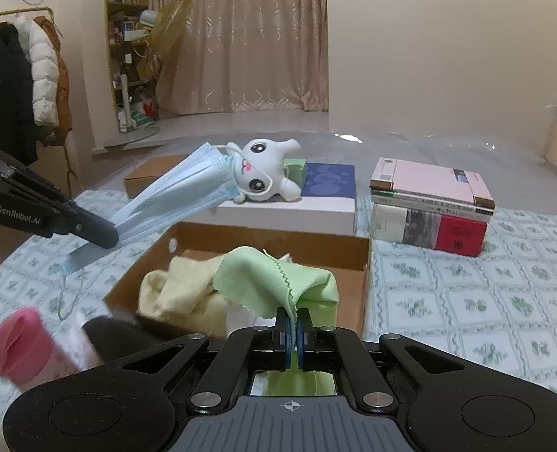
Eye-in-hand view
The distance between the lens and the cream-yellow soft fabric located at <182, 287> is 0.375 metres.
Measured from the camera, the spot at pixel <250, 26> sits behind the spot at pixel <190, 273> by 1.366 metres.
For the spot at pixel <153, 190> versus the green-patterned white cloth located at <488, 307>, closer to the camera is the spot at pixel <153, 190>.
